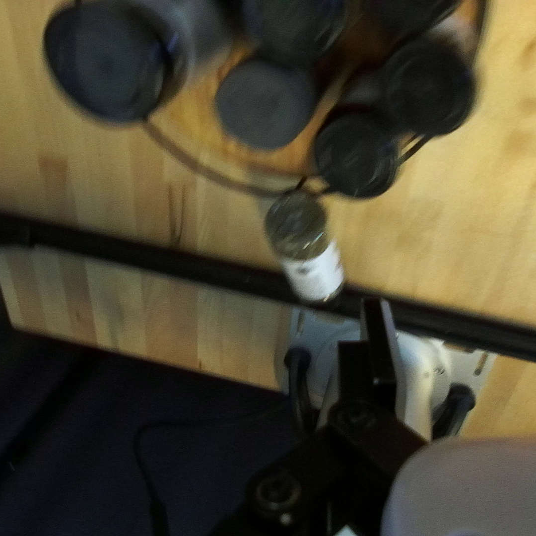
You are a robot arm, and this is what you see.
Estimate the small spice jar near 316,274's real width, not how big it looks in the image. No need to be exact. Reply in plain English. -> About 4 centimetres, judging by the image.
